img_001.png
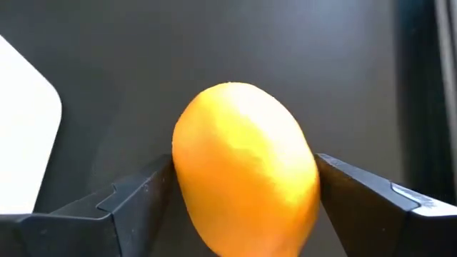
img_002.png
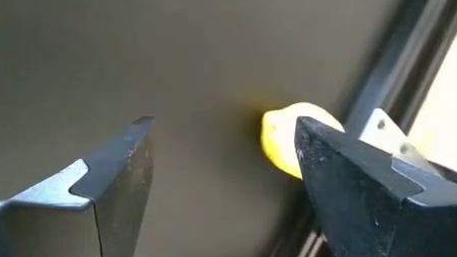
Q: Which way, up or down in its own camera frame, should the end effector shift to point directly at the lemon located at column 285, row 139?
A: down
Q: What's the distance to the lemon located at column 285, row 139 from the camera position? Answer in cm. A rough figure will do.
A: 22 cm
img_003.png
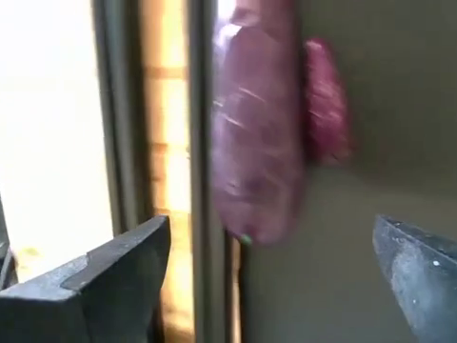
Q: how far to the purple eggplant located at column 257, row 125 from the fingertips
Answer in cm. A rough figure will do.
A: 5 cm
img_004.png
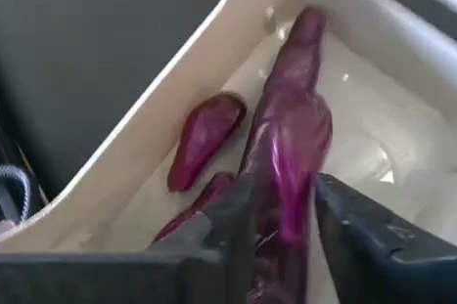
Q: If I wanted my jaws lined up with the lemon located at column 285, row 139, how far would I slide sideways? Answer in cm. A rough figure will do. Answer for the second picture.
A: 4 cm right
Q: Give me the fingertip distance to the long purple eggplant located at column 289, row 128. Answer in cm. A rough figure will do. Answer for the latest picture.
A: 3 cm
